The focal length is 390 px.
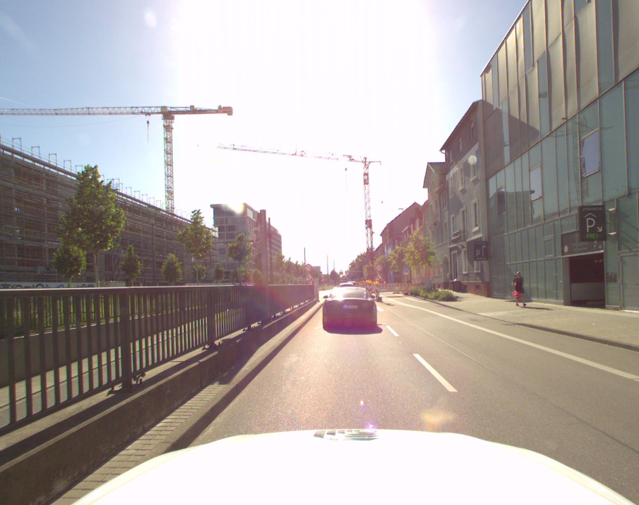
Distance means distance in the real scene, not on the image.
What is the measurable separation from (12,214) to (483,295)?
59485mm

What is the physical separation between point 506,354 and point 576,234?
1389 cm

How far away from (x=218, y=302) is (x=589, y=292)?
2019cm

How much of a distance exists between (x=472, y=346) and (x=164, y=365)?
711cm

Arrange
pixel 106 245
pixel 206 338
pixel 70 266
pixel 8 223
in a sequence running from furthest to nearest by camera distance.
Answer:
pixel 8 223 → pixel 70 266 → pixel 106 245 → pixel 206 338

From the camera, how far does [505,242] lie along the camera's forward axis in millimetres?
26565

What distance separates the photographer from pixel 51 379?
284cm

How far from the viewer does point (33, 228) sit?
208 ft

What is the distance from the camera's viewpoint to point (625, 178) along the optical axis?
592 inches

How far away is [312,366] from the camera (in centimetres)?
719

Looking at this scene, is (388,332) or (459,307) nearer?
(388,332)

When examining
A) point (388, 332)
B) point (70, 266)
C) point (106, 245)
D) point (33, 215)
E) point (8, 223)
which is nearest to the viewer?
point (388, 332)

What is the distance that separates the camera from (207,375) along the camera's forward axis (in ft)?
17.7

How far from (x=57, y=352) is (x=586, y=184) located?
20815 mm

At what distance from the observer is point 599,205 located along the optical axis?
51.9 ft

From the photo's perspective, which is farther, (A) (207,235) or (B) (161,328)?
(A) (207,235)

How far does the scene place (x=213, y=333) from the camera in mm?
6296

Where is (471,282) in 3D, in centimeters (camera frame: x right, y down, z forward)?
(1355, 270, 3357)

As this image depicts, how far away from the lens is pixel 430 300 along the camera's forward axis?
29.5 metres

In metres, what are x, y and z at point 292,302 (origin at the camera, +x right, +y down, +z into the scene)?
(-1.09, 2.04, 15.74)

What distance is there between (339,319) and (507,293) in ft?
61.2

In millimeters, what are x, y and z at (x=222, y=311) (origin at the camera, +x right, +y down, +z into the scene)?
(-1699, 1032, 6845)

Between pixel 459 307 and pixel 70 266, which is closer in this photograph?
pixel 459 307
